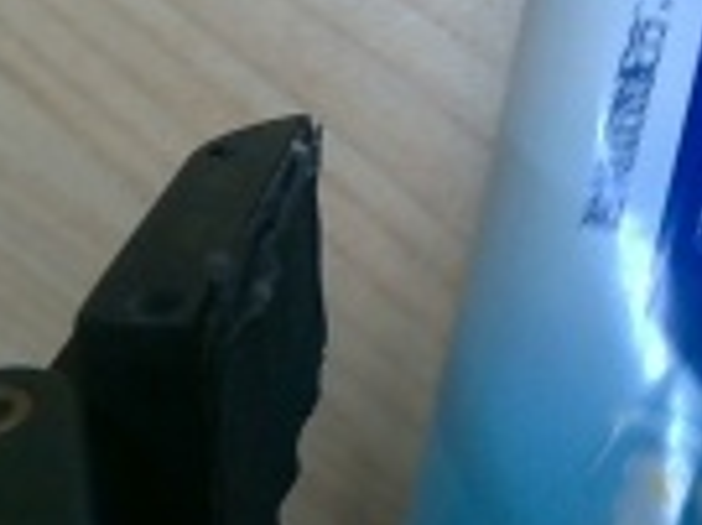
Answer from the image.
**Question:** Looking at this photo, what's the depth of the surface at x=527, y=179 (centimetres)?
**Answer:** It's 11.0 centimetres away.

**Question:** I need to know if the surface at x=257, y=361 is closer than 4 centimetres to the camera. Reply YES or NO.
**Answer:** NO

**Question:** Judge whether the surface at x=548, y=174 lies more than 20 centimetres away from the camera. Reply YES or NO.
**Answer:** NO

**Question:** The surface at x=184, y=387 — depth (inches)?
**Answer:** Somewhere near 2.8 inches.

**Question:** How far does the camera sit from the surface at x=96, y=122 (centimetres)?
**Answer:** The depth is 14.7 centimetres.

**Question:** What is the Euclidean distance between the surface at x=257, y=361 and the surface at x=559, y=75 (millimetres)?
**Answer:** I get 48 millimetres.

